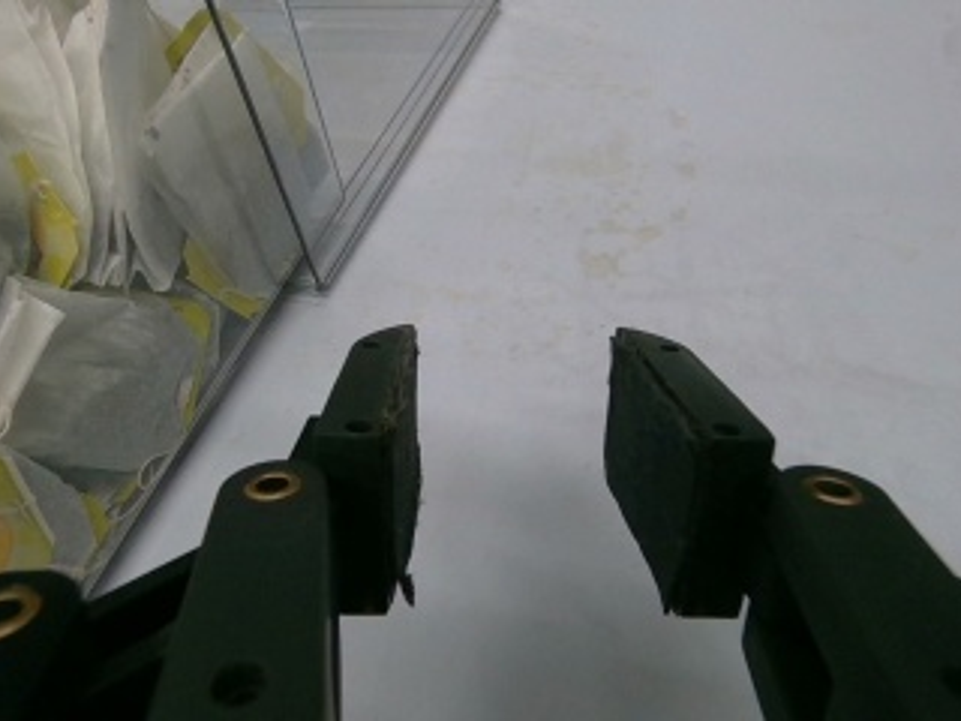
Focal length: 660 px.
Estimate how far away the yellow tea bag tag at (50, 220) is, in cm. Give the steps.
True size ≈ 2.3 cm
Edges: (40, 168), (64, 286)
Size in the image = √((64 − 40)² + (286 − 168)²) = 120 px
Depth = focal length × true size ÷ size in the image = 660 × 2.3 ÷ 120 = 12.6 cm
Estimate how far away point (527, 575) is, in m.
0.128
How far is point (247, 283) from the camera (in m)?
0.166
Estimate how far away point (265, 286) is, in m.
0.172
